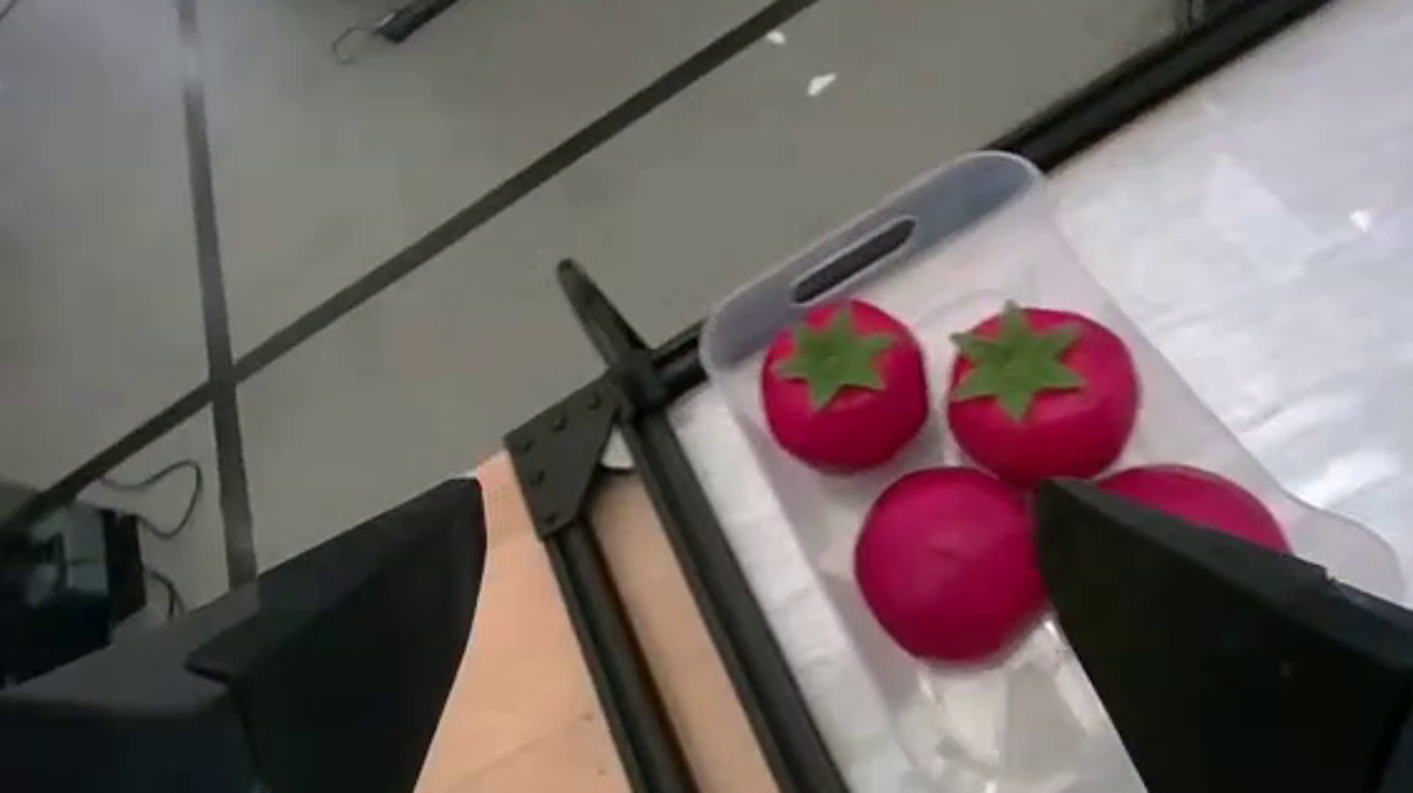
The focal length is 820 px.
Not the length, the width: how wide is the red tomato at (x=842, y=367) in centimeters? Return JSON. -> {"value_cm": 6}
